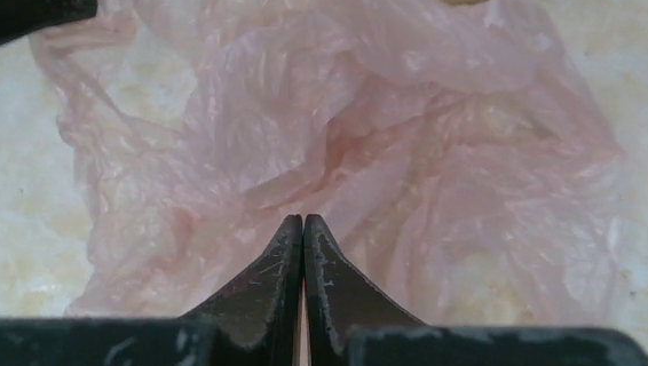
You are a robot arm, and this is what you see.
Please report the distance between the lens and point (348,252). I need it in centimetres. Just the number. 30.0
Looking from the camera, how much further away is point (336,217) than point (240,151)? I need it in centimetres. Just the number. 3.9
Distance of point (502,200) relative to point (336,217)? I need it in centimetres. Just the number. 10.2
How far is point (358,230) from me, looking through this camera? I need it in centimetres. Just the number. 29.9
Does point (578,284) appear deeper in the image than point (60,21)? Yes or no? yes
